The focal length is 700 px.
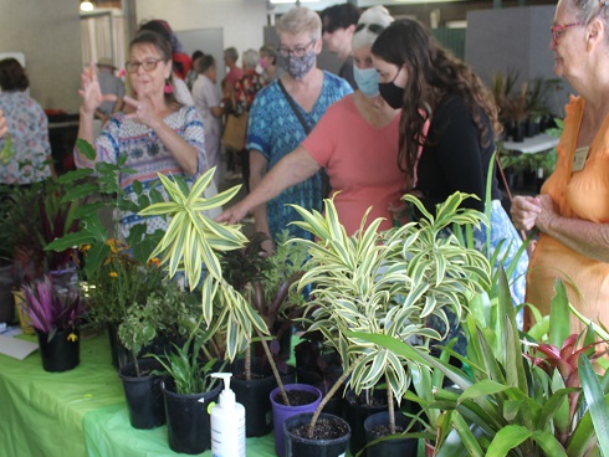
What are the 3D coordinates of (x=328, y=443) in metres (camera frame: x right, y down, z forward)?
(0.04, 0.39, 1.28)

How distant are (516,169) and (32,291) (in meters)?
3.96

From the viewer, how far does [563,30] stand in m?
1.74

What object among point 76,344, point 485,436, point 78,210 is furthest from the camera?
point 76,344

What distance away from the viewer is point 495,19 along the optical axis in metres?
7.62

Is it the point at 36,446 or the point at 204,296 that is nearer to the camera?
the point at 204,296

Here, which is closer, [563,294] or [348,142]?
[563,294]

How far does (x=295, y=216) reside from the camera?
2857 mm

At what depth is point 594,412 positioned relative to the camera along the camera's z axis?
38.8 inches

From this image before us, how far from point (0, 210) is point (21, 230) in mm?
407

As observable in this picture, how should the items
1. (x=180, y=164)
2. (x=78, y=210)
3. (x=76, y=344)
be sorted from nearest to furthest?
(x=78, y=210), (x=76, y=344), (x=180, y=164)

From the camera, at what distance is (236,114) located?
7.60 m

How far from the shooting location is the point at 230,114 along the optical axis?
772cm

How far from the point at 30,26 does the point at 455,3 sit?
394 inches

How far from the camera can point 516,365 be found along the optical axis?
1.13m

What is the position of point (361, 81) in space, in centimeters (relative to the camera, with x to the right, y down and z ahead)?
(21, -53, 254)

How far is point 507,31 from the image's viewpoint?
7478mm

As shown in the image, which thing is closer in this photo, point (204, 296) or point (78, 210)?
point (204, 296)

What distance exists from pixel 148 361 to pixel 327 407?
0.49m

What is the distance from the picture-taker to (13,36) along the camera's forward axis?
905cm

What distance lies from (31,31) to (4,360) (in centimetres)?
818

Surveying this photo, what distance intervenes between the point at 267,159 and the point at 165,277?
42.6 inches

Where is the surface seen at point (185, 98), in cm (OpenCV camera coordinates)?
(-46, -50, 270)
